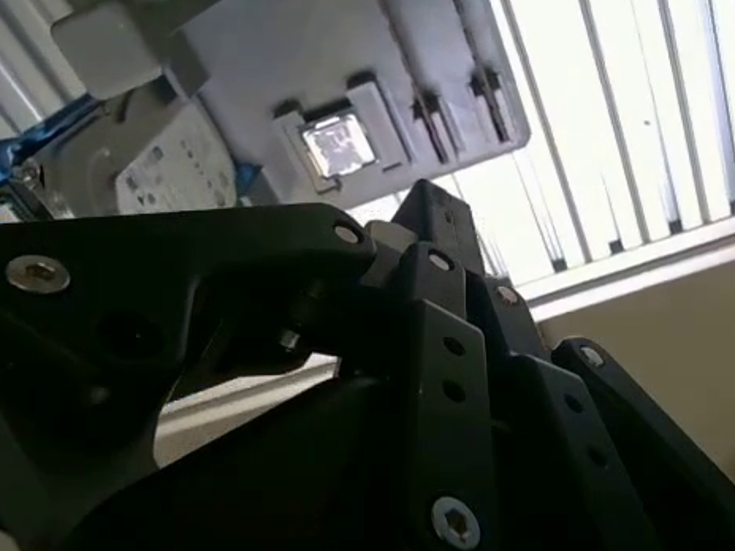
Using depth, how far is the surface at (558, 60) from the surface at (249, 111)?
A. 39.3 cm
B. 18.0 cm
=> B
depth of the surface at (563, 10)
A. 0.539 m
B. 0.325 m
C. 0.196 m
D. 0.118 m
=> B
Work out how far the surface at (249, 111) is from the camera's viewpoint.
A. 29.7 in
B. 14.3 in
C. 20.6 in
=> B
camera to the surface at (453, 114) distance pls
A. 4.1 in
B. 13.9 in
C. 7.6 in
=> B
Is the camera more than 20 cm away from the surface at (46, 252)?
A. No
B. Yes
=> A
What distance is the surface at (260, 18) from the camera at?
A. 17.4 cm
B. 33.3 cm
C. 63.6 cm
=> B
